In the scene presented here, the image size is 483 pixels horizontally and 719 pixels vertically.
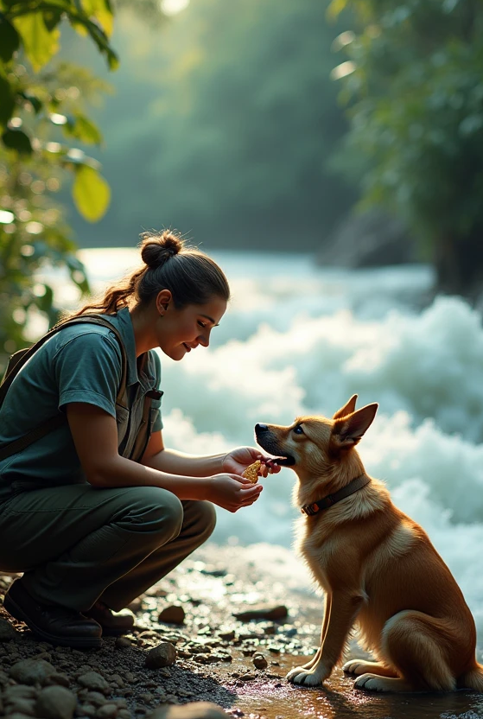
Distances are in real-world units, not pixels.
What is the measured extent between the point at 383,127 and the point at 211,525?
13126mm

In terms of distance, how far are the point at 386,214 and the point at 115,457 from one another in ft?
65.8

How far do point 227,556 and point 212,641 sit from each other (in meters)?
1.48

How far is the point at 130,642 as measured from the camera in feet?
10.1

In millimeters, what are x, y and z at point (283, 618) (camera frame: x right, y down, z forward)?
(203, 1243, 3762)

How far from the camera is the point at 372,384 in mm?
8238

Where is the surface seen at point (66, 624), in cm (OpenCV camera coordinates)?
(-64, 97, 286)

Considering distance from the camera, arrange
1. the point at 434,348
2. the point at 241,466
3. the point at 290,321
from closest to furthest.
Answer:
1. the point at 241,466
2. the point at 434,348
3. the point at 290,321

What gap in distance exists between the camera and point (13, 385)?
2.91 meters

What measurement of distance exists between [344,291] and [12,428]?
1331 centimetres

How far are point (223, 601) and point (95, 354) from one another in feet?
5.80

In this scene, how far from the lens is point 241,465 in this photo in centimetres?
323

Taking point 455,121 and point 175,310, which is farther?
point 455,121

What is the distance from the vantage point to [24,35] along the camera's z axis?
11.5 ft

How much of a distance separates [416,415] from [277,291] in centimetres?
885

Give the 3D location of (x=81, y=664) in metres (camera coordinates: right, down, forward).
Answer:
(-0.55, 1.06, 2.72)

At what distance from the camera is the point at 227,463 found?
10.5 ft

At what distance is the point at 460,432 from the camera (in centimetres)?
777

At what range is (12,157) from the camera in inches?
229

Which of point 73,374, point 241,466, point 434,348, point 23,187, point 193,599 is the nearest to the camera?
point 73,374

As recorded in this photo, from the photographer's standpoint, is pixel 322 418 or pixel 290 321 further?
pixel 290 321

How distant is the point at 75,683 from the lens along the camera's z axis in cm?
253
